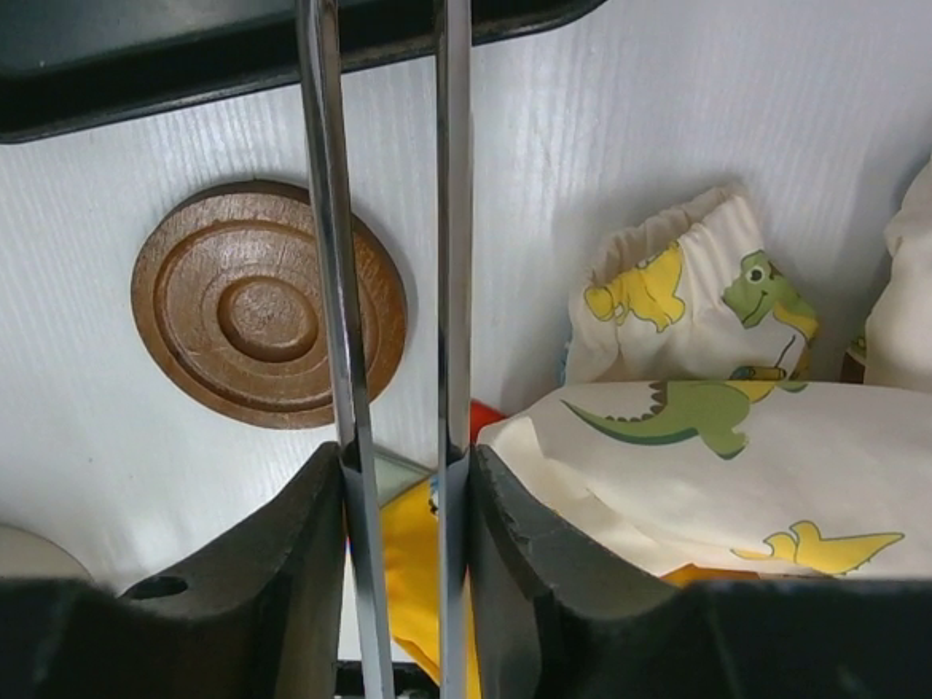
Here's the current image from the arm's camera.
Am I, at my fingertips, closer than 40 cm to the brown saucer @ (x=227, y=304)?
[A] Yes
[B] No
A
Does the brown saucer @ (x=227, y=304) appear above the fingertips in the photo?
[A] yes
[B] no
A
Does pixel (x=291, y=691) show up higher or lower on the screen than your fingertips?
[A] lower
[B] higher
A
